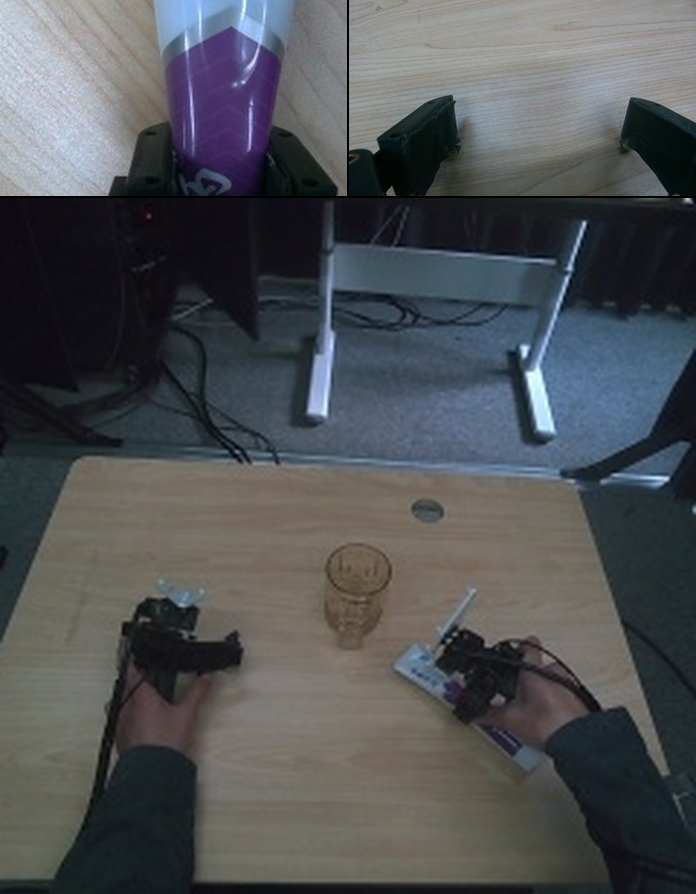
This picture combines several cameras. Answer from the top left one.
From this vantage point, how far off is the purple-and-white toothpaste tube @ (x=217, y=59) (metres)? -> In this image, the depth of the purple-and-white toothpaste tube @ (x=217, y=59) is roughly 0.08 m.
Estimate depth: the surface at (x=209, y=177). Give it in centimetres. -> The z-distance from the camera to the surface at (x=209, y=177) is 8 cm.
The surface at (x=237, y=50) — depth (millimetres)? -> The surface at (x=237, y=50) has a depth from the camera of 75 mm.
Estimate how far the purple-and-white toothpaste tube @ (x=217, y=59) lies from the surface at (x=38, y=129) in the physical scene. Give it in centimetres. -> Taking depth into account, the surface at (x=38, y=129) and the purple-and-white toothpaste tube @ (x=217, y=59) are 6 cm apart.
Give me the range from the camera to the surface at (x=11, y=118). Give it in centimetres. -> From the lens, the surface at (x=11, y=118) is about 11 cm away.
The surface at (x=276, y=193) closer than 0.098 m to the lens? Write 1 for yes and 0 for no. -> 1
